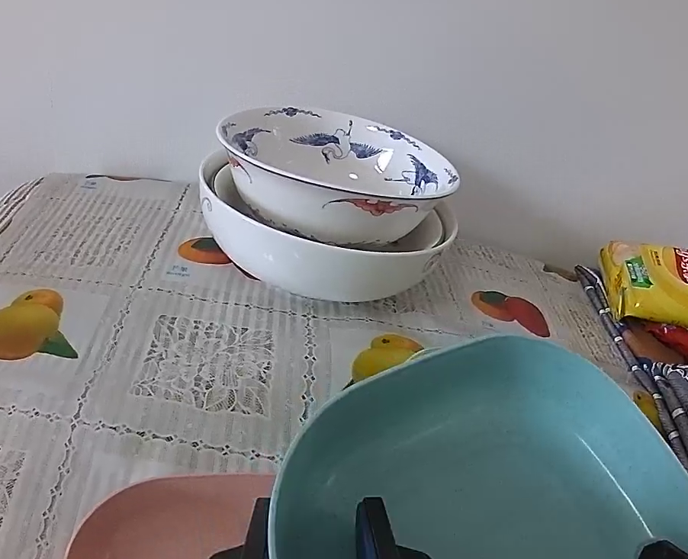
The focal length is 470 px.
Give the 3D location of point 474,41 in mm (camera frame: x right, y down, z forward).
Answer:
(126, -240, 408)

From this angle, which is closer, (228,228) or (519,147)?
(228,228)

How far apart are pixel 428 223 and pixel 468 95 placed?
0.17m

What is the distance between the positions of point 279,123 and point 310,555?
365 millimetres

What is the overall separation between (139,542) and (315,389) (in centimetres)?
13.7

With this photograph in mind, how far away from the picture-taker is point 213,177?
33.7 cm

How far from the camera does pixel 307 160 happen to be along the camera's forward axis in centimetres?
41.5

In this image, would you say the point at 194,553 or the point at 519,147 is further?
the point at 519,147

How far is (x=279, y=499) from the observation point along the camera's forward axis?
9.6 cm

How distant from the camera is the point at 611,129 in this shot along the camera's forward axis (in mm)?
459

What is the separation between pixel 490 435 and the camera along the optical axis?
148mm

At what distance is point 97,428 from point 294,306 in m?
0.16

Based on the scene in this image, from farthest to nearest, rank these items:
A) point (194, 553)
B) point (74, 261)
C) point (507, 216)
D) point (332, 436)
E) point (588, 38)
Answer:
point (507, 216) > point (588, 38) > point (74, 261) > point (194, 553) > point (332, 436)

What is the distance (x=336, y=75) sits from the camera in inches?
16.47

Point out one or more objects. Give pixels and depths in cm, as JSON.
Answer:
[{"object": "pink plate", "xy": [158, 550], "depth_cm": 16.3}, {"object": "crane-painted bowl", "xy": [337, 169], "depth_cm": 42.3}, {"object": "bigger white bowl", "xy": [326, 253], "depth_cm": 28.0}]

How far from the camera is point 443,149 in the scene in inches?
18.41

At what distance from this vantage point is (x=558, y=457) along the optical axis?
0.484ft

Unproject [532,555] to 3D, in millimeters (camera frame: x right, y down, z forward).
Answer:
(62, 83, 121)
